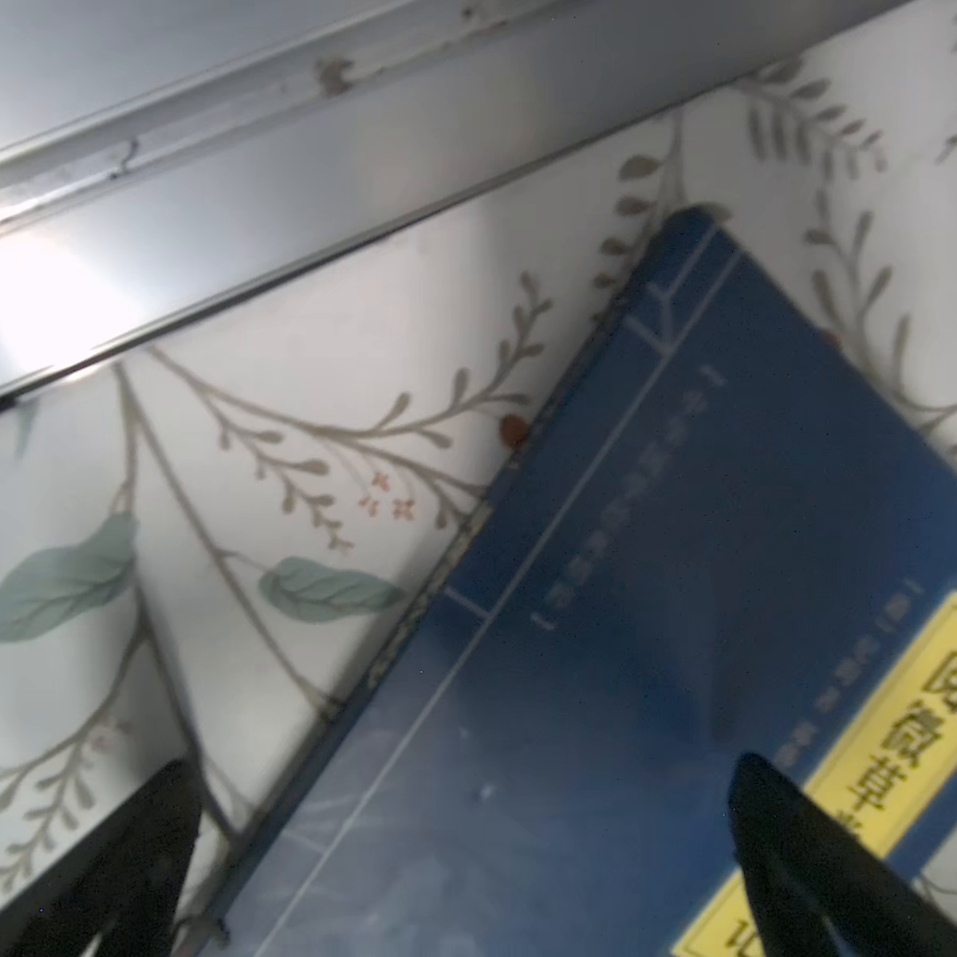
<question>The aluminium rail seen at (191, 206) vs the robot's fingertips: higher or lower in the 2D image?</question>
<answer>higher</answer>
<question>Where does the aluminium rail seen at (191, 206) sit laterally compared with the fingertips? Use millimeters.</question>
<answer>left by 40</answer>
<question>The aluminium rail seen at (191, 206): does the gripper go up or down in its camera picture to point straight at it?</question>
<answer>up</answer>
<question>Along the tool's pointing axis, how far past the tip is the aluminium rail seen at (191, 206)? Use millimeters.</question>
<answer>26</answer>
